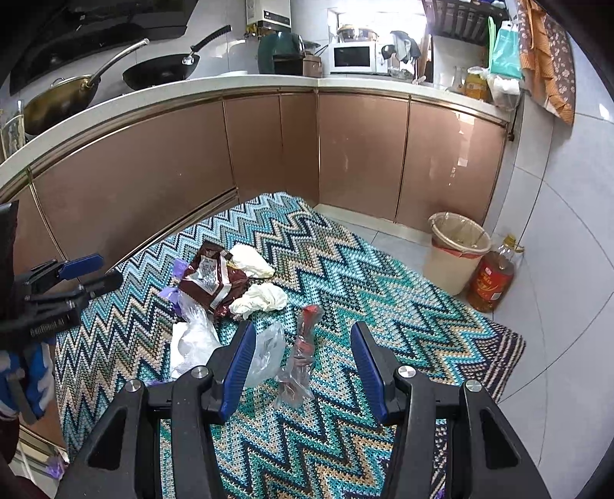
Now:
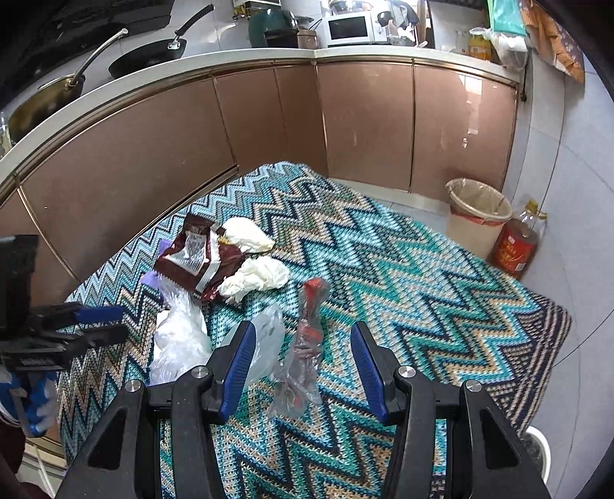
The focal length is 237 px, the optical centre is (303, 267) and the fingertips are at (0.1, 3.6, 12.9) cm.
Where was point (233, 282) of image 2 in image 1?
[243, 303]
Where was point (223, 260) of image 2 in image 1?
[232, 282]
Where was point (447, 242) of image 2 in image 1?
[419, 279]
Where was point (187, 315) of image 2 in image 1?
[206, 328]
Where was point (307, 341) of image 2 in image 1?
[303, 353]
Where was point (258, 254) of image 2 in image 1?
[260, 279]
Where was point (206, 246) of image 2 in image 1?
[217, 269]
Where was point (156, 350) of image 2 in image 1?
[176, 356]
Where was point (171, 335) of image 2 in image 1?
[194, 343]
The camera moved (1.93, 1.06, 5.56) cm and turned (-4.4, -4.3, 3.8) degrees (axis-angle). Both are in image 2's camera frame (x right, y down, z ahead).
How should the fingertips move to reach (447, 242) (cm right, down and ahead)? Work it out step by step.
In image 1: (419, 279)
Lens distortion: too large to triangulate
Estimated depth ≈ 23.7 cm
Right of the camera ≈ 16.8 cm
Down from the camera ≈ -2.9 cm
From the fingertips = (right, down, depth) - fingertips = (16.8, -2.9, 23.7) - (0.1, 3.6, 12.9) = (16.7, -6.5, 10.8) cm
Would closing now pinch that exact spot? no
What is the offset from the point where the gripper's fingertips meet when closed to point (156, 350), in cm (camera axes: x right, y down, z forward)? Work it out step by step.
In image 1: (176, 356)
Lens distortion: too large to triangulate
Estimated depth ≈ 18.7 cm
Right of the camera ≈ -14.2 cm
Down from the camera ≈ 8.0 cm
From the fingertips = (right, down, depth) - fingertips = (-14.2, 8.0, 18.7) - (0.1, 3.6, 12.9) = (-14.3, 4.4, 5.8) cm
Would closing now pinch that exact spot? no
